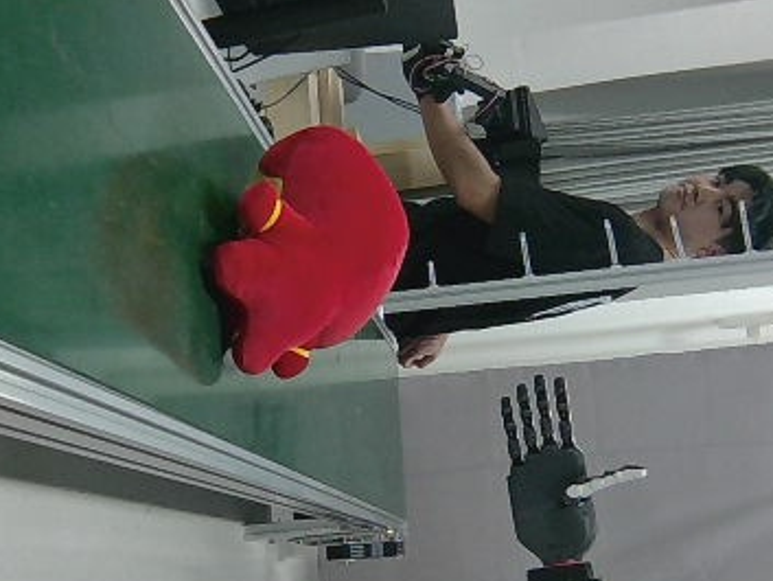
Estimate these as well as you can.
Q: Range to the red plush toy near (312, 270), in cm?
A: The camera is 66 centimeters from the red plush toy near (312, 270).
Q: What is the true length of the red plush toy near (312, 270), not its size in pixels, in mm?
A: Looks like 176 millimeters.
